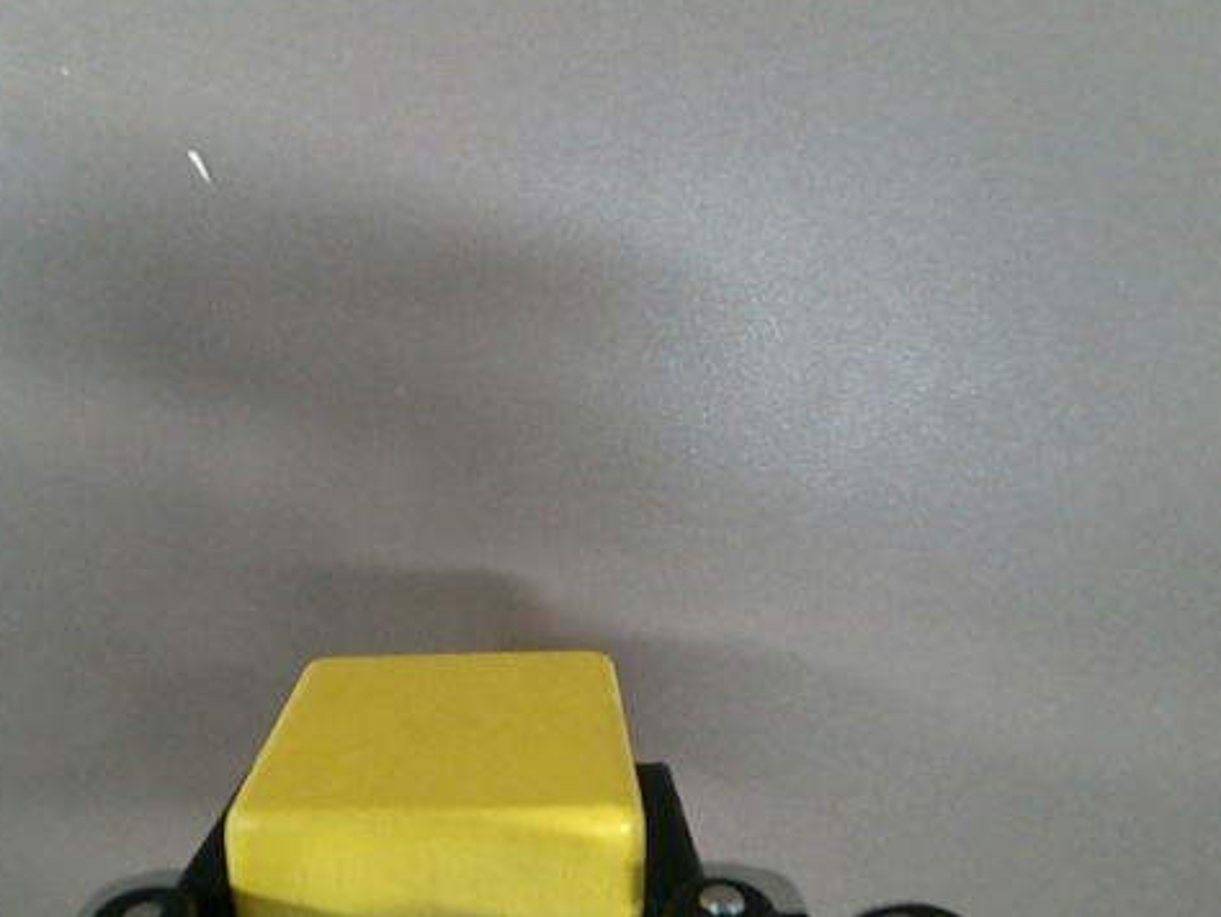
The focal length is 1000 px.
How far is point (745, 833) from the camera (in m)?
0.208
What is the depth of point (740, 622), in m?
0.202
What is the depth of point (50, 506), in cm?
20.2
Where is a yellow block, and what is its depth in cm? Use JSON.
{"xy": [434, 825], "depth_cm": 11.7}
